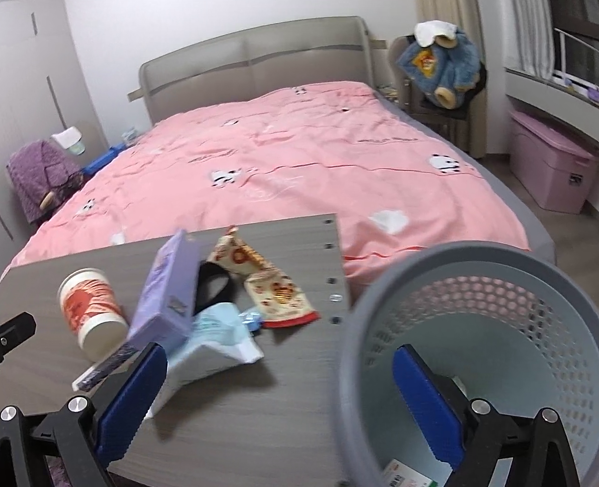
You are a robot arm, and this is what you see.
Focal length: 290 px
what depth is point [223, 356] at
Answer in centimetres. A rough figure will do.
I'd estimate 18 centimetres.
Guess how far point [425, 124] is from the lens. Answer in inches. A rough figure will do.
It's roughly 64 inches from the lens.
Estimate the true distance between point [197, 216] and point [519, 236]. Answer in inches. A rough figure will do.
About 25 inches, straight-line.
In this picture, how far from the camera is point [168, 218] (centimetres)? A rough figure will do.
55 centimetres.
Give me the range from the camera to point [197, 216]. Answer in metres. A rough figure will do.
Somewhere near 0.55 metres.
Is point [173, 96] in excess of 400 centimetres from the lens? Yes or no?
no
